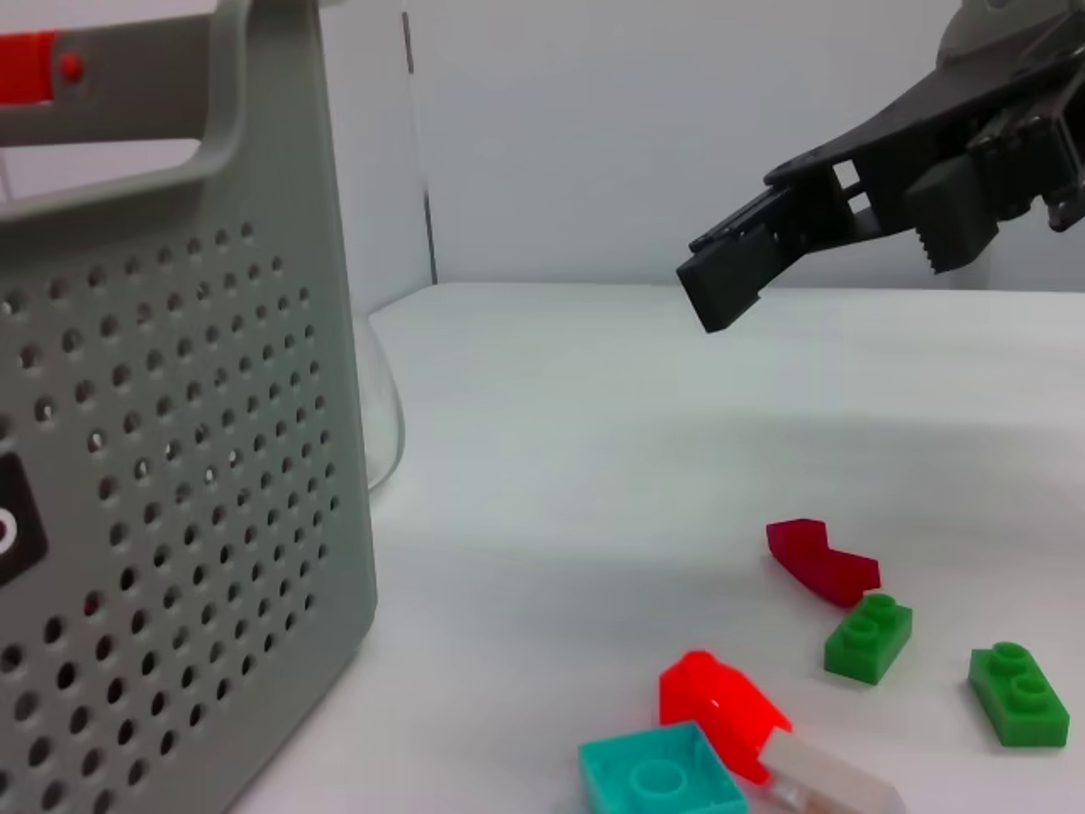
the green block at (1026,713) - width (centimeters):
1.7
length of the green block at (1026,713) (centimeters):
2.8
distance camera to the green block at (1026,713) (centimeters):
26.6
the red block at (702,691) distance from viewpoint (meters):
0.269
